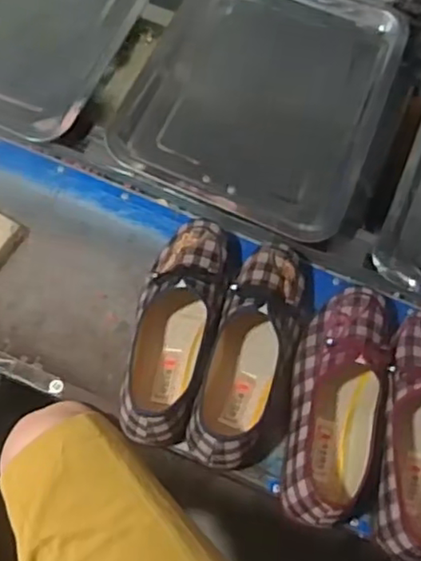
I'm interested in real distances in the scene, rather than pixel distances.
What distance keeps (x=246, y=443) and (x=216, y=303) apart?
0.471ft

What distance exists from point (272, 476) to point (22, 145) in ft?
1.546

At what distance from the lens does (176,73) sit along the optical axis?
73.7 centimetres

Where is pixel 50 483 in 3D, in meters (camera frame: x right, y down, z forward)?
(-0.136, 0.173, 0.512)

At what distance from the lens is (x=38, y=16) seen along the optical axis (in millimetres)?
814

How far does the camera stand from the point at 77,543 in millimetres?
499

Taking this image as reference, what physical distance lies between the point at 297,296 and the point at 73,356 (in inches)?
9.36

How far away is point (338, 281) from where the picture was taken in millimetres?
677

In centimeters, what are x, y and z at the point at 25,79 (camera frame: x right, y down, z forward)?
(-22.9, -24.9, 77.3)

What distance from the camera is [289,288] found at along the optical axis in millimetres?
622

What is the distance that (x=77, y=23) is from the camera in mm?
807

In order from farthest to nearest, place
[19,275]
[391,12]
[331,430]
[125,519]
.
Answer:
[391,12] > [19,275] > [331,430] > [125,519]

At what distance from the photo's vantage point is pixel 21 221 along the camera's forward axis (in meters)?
0.694

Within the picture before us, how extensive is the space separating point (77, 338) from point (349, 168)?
0.348m

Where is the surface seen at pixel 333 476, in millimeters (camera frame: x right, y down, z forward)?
(115, 184, 566)

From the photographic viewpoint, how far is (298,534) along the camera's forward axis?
3.538 feet

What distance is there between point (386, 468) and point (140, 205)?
0.384m

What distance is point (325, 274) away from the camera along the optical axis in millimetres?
677

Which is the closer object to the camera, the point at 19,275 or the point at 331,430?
the point at 331,430

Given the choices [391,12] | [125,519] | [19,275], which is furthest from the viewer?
[391,12]

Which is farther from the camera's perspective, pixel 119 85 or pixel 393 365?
pixel 119 85

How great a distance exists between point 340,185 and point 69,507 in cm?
43.0

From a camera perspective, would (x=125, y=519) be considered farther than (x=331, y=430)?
No
